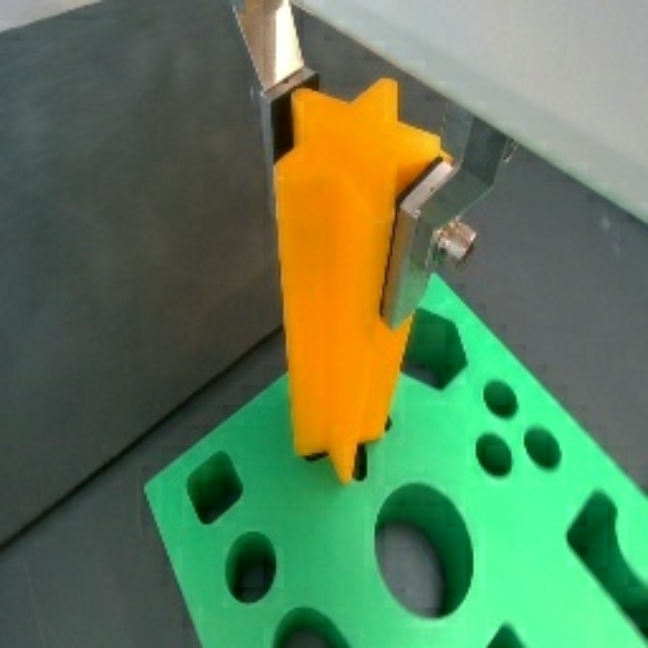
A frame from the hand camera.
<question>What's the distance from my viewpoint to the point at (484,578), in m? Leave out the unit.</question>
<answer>0.197</answer>
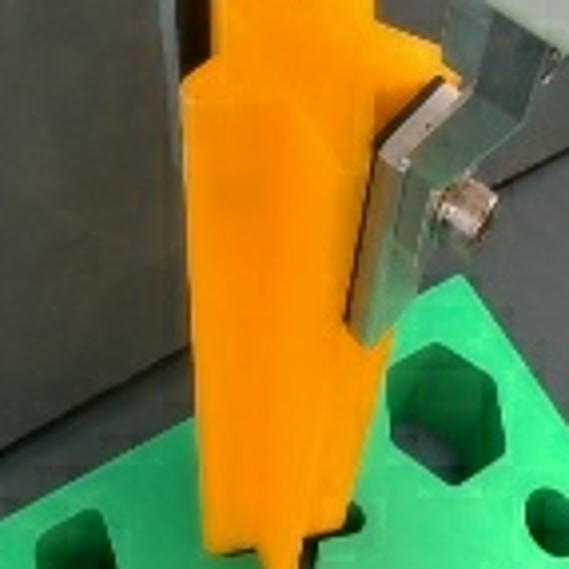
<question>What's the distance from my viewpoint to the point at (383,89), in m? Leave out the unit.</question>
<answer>0.118</answer>
